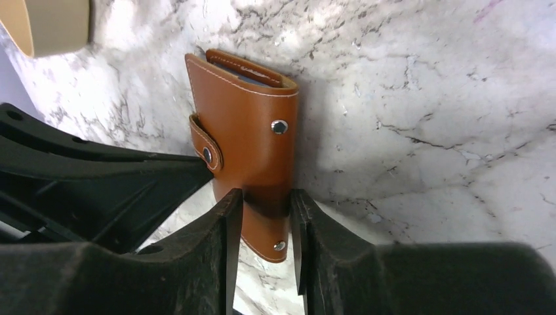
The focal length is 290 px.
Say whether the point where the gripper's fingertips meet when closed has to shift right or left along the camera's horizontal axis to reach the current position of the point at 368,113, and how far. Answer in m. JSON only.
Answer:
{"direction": "right", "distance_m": 0.042}

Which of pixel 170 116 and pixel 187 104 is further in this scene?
pixel 170 116

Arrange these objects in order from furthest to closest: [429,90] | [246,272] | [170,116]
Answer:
1. [246,272]
2. [170,116]
3. [429,90]

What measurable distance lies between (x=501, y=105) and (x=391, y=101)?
33mm

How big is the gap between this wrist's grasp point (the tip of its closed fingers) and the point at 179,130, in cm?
10.2

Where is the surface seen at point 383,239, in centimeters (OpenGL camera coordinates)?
(4.9, -3.8, -13.4)

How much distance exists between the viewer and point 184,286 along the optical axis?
63 millimetres

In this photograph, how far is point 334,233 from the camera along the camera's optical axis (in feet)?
0.284

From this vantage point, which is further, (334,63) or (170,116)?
(170,116)

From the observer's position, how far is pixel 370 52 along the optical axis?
0.103 m

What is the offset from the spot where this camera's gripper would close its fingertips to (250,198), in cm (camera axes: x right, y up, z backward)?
(-0.9, -0.2, 0.1)

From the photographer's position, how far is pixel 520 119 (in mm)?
84

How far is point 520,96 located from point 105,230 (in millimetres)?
204

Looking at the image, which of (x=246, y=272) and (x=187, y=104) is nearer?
(x=187, y=104)

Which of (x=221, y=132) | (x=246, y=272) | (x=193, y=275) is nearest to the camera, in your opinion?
(x=193, y=275)

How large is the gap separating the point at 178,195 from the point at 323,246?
0.137 meters

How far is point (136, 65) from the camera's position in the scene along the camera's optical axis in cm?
21.5

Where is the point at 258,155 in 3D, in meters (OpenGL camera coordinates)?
(-0.010, 0.002, -0.128)

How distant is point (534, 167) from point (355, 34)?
72 mm

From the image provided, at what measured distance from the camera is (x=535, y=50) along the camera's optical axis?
0.076 m

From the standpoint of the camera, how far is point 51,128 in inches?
6.62

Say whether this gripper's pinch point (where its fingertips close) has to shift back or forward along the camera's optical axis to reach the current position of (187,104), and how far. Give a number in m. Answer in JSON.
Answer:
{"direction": "forward", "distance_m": 0.043}

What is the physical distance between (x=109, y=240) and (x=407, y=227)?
0.168m

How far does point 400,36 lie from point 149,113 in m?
0.204

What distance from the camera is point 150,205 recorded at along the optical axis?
0.181m

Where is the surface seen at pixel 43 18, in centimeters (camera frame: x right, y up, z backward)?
(-16.6, 9.8, -19.7)

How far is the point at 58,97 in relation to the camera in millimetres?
383
